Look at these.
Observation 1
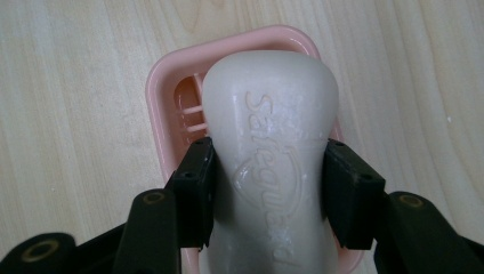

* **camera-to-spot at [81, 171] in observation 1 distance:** 6 inches.
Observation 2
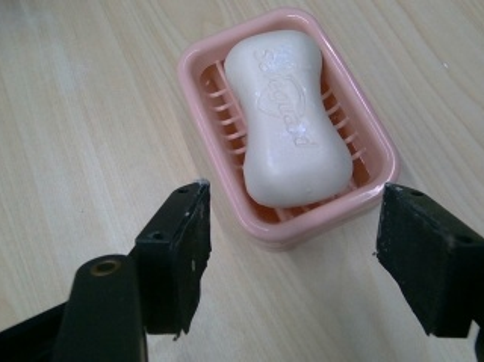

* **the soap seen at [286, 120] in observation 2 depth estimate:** 6 inches.
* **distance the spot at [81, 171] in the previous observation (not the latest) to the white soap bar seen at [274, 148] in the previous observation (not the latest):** 5 inches.
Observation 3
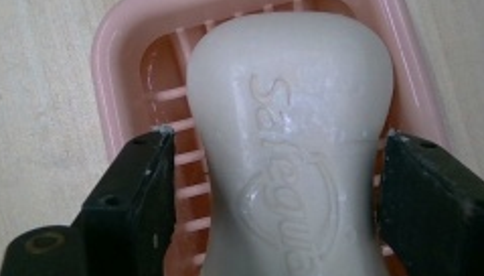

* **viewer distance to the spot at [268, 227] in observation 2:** 6 inches.
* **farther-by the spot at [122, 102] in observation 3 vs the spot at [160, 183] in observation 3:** 1 inch.
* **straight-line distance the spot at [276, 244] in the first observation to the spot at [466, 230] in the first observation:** 6 inches.
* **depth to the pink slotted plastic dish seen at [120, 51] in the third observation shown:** 5 inches.
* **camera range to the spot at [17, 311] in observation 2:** 7 inches.
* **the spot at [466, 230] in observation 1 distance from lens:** 5 inches.
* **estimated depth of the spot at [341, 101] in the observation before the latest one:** 7 inches.
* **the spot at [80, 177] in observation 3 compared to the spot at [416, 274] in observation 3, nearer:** The spot at [416, 274] in observation 3.
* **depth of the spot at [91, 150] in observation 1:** 6 inches.
